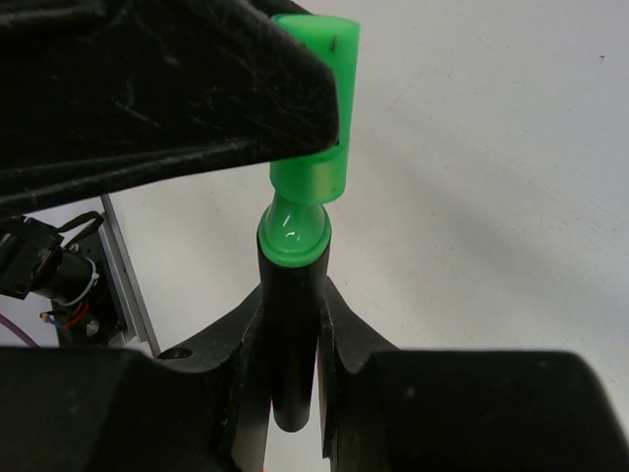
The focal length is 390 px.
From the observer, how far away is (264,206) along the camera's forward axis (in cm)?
45.1

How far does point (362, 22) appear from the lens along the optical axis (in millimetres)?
544

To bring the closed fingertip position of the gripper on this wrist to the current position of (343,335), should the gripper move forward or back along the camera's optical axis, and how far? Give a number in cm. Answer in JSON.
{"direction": "back", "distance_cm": 6.1}

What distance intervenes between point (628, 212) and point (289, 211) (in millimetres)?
328

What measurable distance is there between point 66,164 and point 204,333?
46mm

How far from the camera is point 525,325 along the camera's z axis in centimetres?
28.8

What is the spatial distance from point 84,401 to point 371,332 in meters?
0.069

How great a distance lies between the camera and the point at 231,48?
55mm

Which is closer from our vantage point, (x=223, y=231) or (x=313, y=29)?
(x=313, y=29)

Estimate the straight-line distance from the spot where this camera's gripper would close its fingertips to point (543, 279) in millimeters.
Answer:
238

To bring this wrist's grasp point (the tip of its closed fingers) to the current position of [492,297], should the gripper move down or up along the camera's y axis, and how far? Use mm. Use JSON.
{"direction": "down", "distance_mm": 28}

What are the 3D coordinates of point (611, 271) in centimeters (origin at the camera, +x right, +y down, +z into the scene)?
(22.1, 2.2, 28.2)

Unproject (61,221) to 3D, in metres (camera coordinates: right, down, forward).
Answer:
(-0.398, -0.031, 0.598)

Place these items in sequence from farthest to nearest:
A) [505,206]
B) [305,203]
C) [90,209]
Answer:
[90,209], [505,206], [305,203]

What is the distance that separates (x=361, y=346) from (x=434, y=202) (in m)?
0.310

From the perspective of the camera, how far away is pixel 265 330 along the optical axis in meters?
0.102

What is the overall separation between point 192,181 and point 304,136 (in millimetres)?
498

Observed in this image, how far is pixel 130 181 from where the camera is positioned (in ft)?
0.202

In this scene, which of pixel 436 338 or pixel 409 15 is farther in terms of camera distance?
pixel 409 15

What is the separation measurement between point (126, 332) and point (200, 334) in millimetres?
416

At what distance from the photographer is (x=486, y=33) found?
1.447 feet

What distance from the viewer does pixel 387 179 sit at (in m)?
0.400

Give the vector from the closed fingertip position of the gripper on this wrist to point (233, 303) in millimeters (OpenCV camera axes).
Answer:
(-79, 48, 255)

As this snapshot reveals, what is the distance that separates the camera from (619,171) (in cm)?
31.3

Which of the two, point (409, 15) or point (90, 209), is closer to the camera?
point (409, 15)

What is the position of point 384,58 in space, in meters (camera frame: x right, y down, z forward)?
(0.090, -0.235, 0.490)

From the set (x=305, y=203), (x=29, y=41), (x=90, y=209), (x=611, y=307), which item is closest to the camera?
(x=29, y=41)
